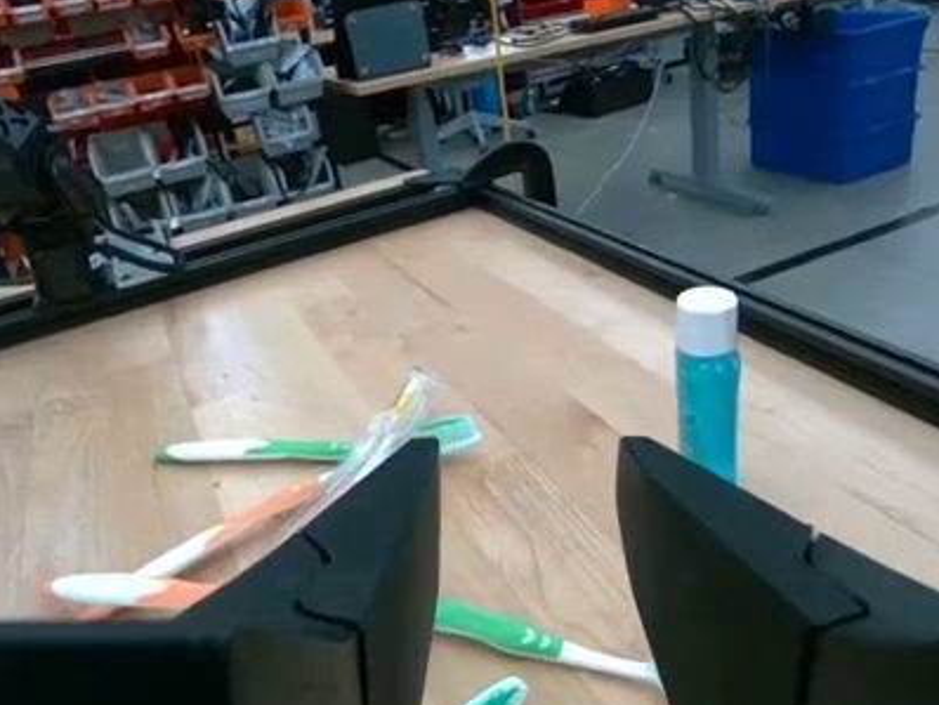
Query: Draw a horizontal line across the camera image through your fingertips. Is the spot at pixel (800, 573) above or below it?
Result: The spot at pixel (800, 573) appears below the fingertips in the camera image.
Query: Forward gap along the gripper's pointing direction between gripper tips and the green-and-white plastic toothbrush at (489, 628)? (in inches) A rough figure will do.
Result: The green-and-white plastic toothbrush at (489, 628) is 5 in ahead.
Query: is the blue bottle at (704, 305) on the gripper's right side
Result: yep
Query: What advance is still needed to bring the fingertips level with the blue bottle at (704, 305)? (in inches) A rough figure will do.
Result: Approximately 7 in.
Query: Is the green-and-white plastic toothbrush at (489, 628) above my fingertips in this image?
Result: Nope.
